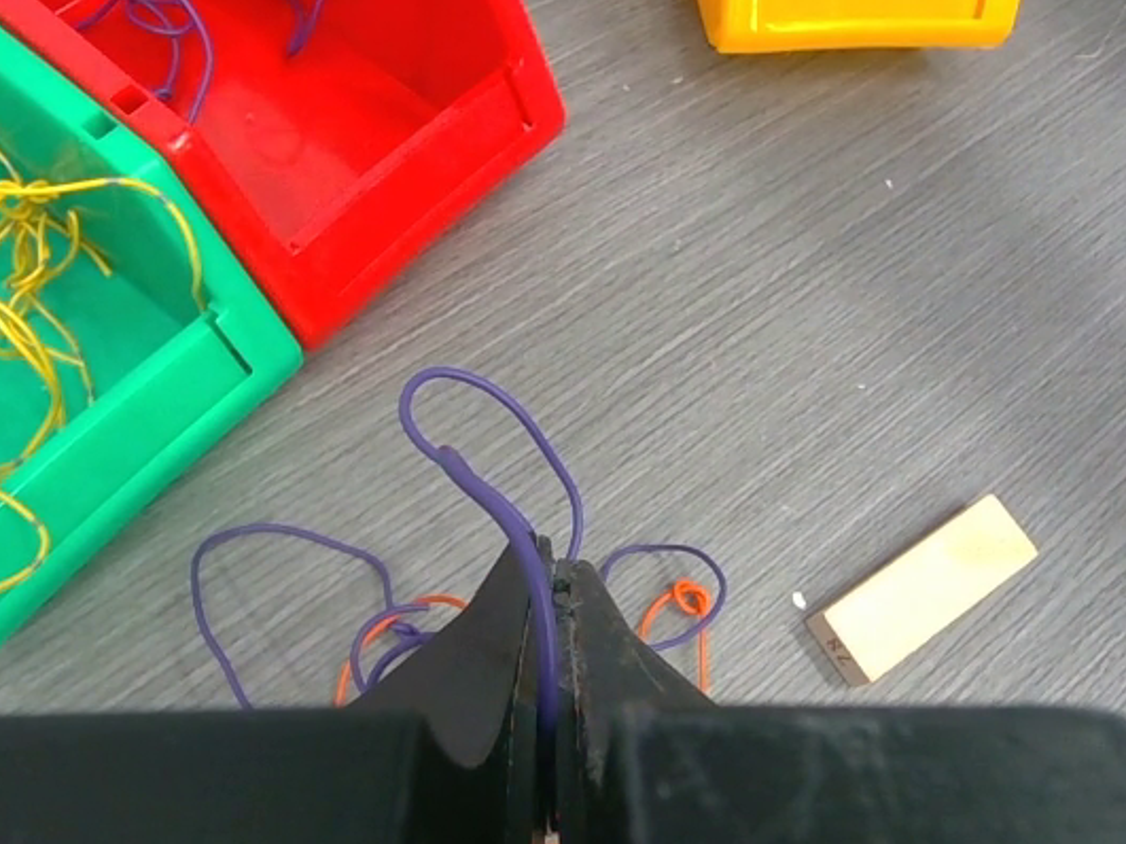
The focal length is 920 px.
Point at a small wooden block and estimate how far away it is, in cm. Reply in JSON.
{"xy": [878, 622], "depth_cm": 27.3}
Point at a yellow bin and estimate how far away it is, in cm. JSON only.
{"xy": [785, 1], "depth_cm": 32.7}
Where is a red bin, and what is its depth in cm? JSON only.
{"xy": [355, 134], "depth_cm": 32.2}
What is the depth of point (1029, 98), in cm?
38.2
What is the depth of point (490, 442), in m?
0.291
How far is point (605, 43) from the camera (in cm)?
35.8
